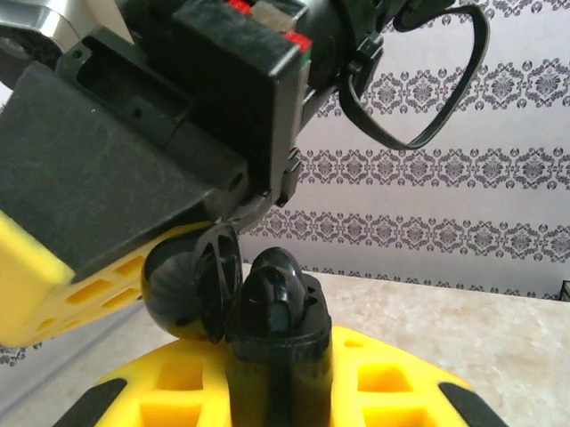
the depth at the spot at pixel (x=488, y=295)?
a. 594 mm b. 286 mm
a
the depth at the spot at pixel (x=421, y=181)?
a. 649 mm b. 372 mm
a
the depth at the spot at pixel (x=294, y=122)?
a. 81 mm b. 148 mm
a
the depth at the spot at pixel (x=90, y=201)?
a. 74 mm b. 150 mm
a
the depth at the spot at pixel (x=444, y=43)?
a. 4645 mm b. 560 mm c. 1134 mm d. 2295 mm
b
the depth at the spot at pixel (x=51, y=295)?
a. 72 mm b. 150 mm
a
